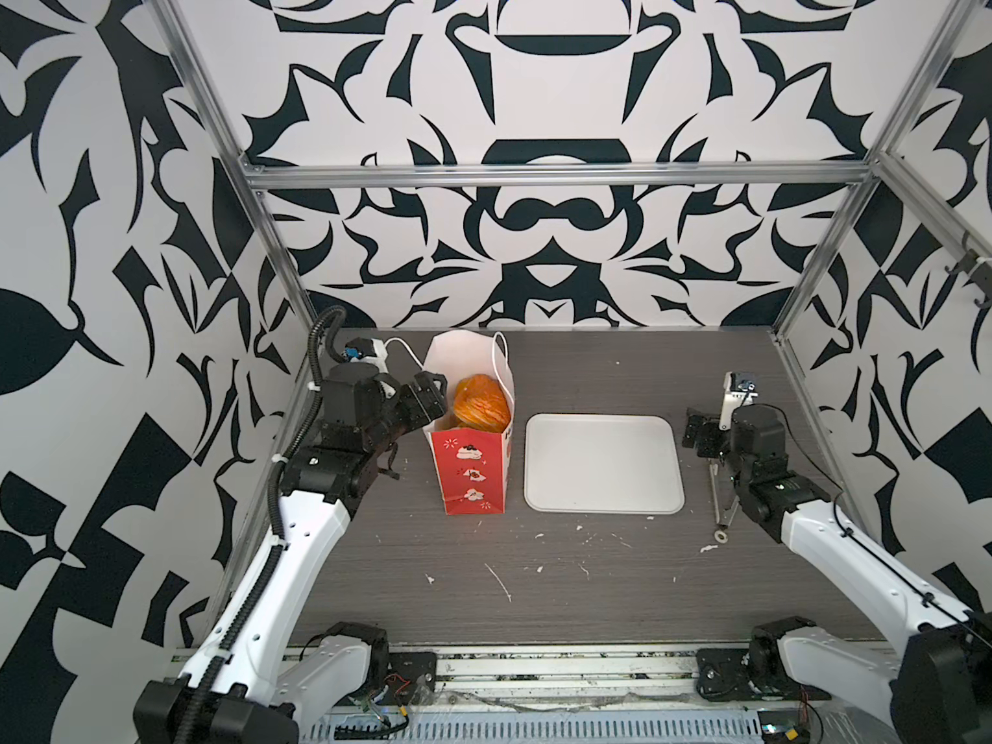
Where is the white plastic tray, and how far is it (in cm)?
(574, 463), 98.5 cm
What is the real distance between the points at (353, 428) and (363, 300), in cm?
73.0
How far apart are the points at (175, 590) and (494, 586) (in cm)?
48.5
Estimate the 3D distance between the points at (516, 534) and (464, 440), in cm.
25.5
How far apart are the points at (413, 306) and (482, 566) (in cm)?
66.1
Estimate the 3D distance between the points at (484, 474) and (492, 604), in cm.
21.8
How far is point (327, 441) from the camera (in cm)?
56.8
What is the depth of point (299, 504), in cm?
49.8
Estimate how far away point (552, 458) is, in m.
0.992
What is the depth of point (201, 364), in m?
0.854
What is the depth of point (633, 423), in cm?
103.4
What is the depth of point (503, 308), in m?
1.228
